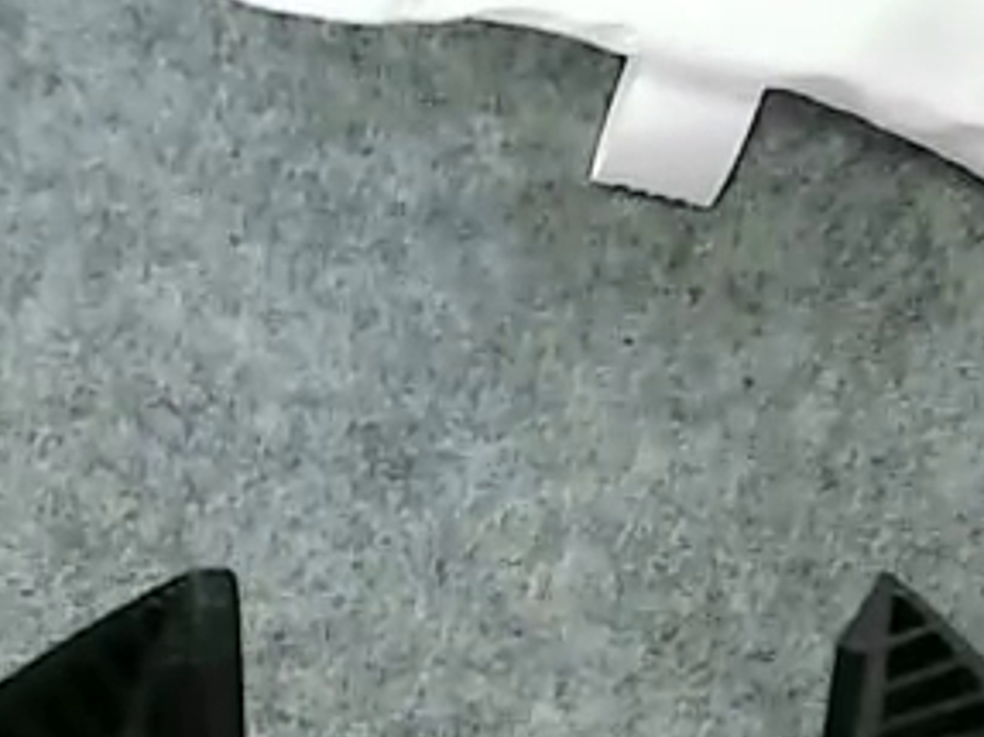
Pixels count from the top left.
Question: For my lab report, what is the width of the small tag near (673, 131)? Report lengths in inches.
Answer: 0.6in

